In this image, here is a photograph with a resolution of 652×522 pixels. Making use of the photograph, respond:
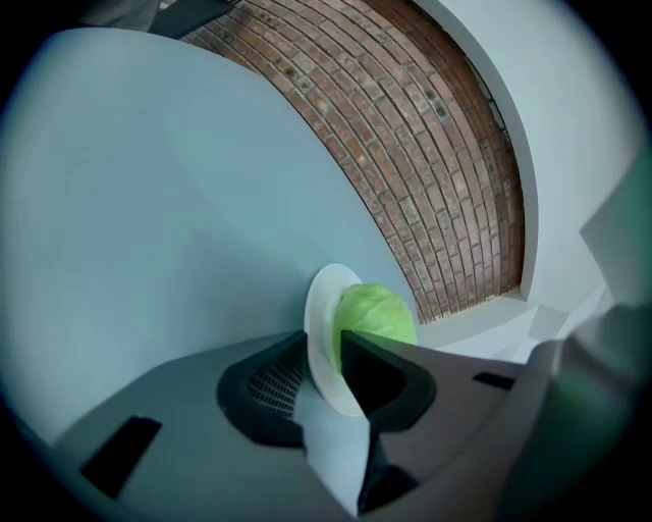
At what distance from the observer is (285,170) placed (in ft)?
0.614

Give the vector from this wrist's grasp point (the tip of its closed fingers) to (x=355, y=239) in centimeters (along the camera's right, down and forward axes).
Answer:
(5.0, -9.2, 19.2)

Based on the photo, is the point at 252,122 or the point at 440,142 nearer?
the point at 252,122

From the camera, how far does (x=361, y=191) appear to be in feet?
1.835

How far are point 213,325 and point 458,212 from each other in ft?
2.544

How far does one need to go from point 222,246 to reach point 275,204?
0.076 m

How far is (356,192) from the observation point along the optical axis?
1.808ft

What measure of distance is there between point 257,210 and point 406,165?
577 mm

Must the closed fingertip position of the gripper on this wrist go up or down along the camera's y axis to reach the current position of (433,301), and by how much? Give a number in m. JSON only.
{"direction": "down", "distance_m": 0.195}

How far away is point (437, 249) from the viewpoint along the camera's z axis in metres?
0.606

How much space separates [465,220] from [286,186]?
72.0cm

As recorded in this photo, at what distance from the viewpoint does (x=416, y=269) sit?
686 mm

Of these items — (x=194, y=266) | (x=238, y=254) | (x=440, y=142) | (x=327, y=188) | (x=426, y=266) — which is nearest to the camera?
(x=194, y=266)

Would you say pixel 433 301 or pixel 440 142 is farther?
pixel 433 301

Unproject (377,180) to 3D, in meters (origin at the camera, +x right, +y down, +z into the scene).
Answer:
(0.193, -0.291, 0.525)

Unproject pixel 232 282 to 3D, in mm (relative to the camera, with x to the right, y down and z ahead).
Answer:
(-55, 14, 82)

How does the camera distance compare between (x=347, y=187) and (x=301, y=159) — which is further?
(x=347, y=187)

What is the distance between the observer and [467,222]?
50.8cm

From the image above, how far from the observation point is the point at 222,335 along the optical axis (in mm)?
66

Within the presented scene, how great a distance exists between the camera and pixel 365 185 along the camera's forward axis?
1.781 feet

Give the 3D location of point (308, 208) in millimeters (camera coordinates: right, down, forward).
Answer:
(-23, -65, 194)

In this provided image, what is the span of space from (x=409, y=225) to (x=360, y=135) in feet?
1.310

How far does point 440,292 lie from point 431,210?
47.3cm

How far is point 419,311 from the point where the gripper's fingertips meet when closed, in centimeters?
95.4

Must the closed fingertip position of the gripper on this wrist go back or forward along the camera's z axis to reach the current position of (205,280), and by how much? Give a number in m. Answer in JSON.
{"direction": "back", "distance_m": 0.041}

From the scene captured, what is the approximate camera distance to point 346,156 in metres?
0.501

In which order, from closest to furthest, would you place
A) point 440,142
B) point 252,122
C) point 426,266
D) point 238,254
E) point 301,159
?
point 238,254, point 252,122, point 301,159, point 440,142, point 426,266
